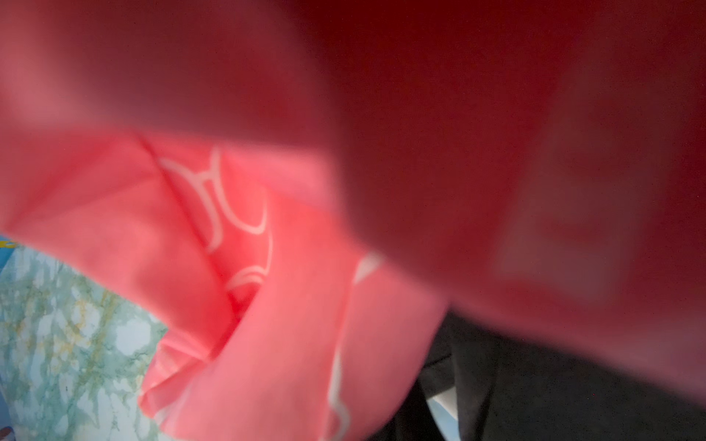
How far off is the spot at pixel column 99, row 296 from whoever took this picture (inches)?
12.5 inches.

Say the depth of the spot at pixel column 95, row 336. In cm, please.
32.7 centimetres or so.

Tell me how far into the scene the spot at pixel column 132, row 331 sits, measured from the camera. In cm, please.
The camera is 29.0 centimetres from the spot at pixel column 132, row 331.

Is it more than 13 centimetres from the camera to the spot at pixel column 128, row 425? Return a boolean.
true

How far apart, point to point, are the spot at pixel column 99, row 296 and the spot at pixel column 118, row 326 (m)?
Just about 0.053 metres.

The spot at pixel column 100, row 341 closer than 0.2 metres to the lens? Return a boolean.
false

